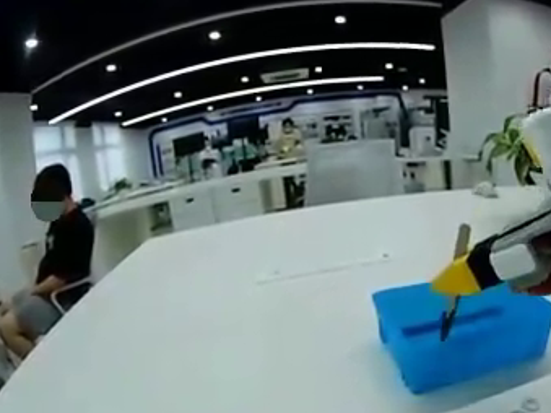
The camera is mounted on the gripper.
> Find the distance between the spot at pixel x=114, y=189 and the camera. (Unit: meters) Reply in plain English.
The depth of the spot at pixel x=114, y=189 is 4.540 m.
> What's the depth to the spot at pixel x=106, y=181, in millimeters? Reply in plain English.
Along the camera's viewing axis, the spot at pixel x=106, y=181 is 4876 mm out.
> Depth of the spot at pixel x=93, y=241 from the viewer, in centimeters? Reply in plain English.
The estimated depth of the spot at pixel x=93, y=241 from the camera is 172.0 cm.
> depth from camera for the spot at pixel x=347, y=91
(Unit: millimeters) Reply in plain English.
The estimated depth of the spot at pixel x=347, y=91 from the camera is 4766 mm.
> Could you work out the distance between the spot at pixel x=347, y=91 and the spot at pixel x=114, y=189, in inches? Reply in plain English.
The real-world distance between the spot at pixel x=347, y=91 and the spot at pixel x=114, y=189 is approximately 139.4 in.
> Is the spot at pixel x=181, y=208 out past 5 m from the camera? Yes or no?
no
